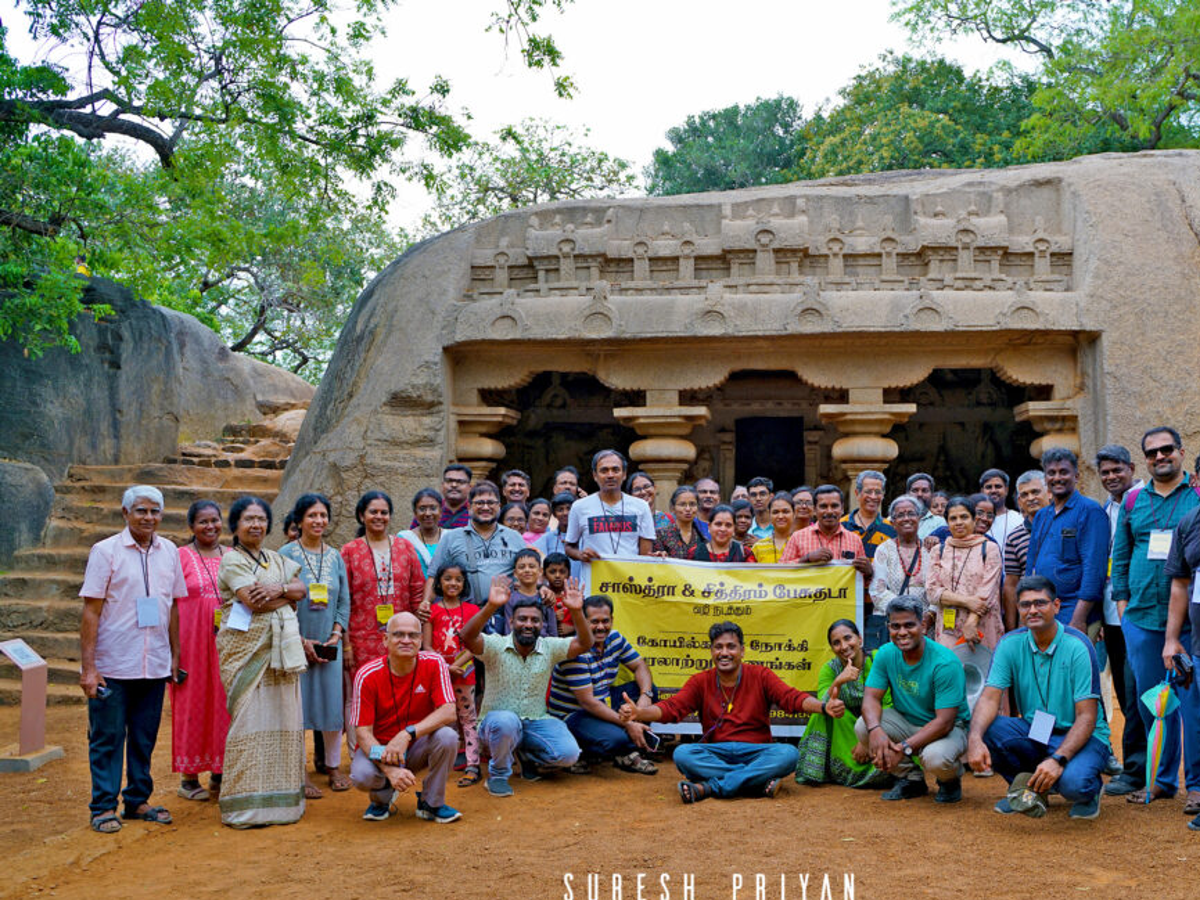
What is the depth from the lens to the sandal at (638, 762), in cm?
610.5
